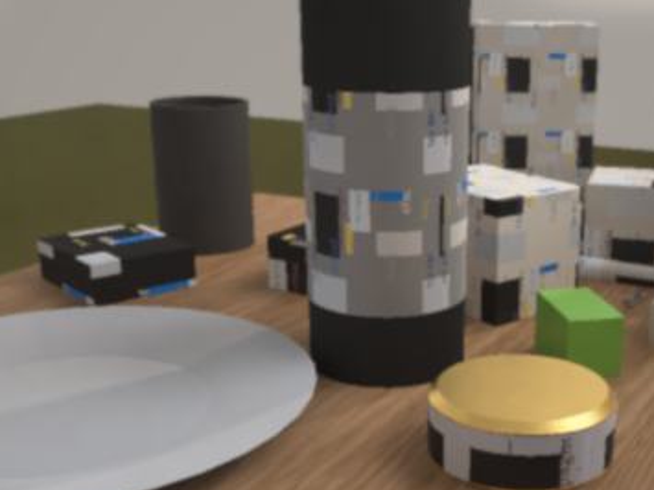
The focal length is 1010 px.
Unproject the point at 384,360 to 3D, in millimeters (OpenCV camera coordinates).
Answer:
(30, 61, 531)

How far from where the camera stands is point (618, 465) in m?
0.441

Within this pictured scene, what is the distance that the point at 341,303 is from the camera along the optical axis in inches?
20.93

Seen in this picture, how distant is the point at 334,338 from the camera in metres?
0.540

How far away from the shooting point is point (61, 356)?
582mm

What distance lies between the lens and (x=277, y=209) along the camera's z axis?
0.949 meters

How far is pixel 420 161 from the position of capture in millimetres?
506

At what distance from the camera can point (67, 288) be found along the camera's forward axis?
2.332 ft

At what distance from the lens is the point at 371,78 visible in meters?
0.494

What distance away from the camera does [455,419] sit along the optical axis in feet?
1.383
